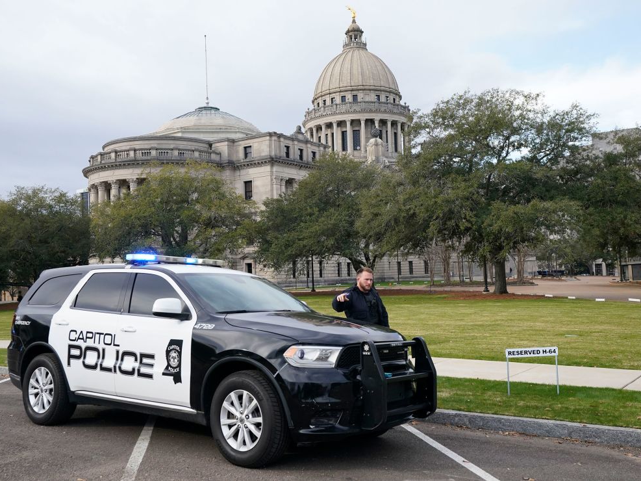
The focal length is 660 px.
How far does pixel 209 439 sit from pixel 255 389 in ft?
5.44

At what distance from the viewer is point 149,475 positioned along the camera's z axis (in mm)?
6109

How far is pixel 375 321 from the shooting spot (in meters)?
8.93

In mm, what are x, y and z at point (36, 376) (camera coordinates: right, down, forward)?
(-3690, 1757, 8480)

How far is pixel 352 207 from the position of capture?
5315 centimetres

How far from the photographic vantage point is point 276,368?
620 centimetres

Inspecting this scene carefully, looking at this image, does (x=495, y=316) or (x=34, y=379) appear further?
(x=495, y=316)

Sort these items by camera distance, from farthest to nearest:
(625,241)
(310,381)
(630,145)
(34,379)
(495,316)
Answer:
1. (625,241)
2. (630,145)
3. (495,316)
4. (34,379)
5. (310,381)

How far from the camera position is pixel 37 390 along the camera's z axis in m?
8.46

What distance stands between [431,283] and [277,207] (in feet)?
54.1

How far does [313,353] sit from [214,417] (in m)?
1.25

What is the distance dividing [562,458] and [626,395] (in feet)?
9.35

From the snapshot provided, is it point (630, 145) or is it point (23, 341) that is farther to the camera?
point (630, 145)

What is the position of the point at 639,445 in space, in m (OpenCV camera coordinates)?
(3.45, 2.22, 7.12)

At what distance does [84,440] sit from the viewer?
7.55 meters

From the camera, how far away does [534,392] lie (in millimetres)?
9476

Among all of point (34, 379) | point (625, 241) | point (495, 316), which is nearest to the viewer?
point (34, 379)

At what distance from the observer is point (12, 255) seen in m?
51.7

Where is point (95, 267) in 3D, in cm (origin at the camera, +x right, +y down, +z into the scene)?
(-295, 35, 857)

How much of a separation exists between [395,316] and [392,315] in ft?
2.83

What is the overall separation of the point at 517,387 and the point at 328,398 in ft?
15.9

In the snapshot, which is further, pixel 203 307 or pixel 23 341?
pixel 23 341

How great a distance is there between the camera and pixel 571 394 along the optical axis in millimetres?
9238
